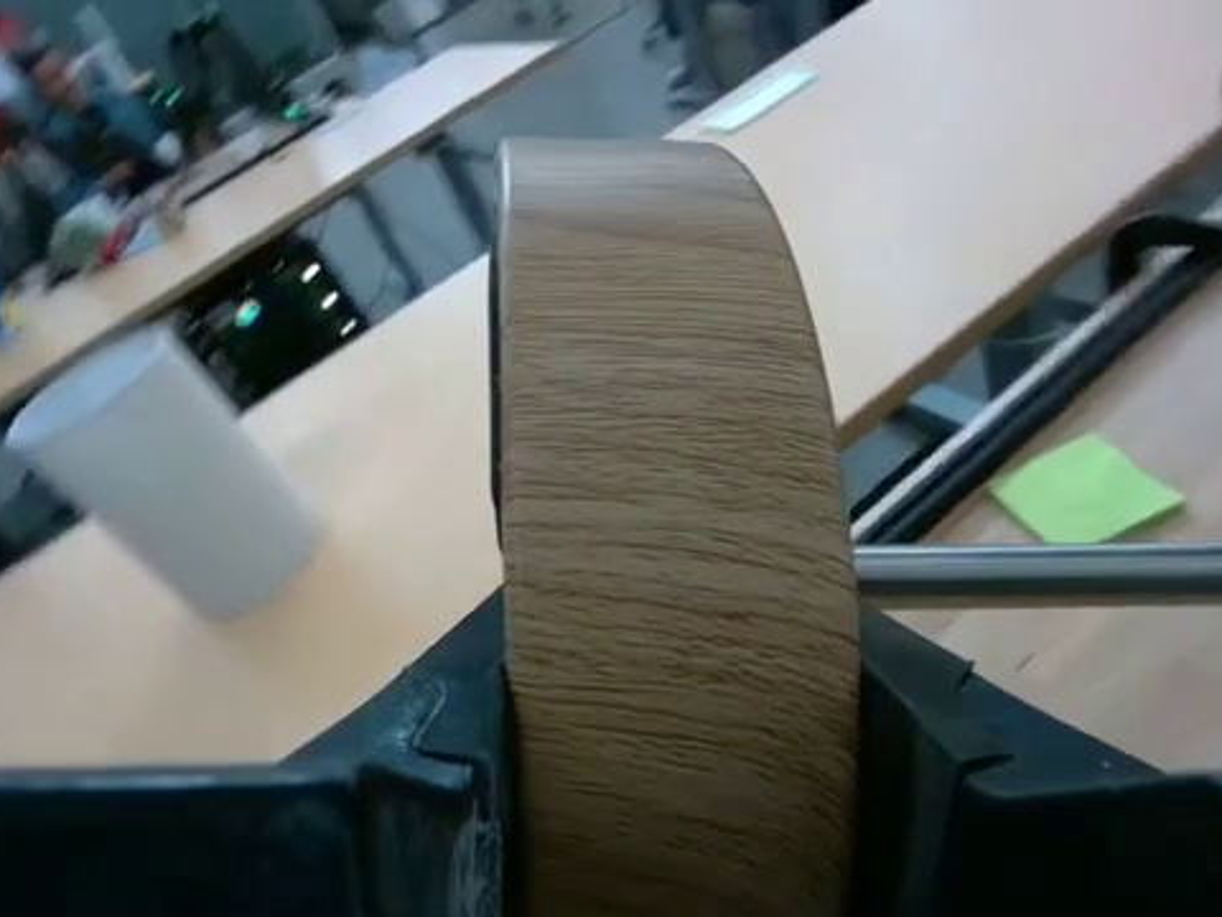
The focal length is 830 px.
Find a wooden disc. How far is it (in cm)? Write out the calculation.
Location: (683, 661)
Edge pixels: (503, 538), (843, 518)
Apparent size = √((843 − 503)² + (538 − 518)²) = 341 px
True size ≈ 3.2 cm
Depth = focal length × true size / apparent size = 830 × 3.2 / 341 = 7.8 cm
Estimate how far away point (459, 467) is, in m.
0.80
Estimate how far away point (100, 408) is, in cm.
66.6
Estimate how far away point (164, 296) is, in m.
1.71
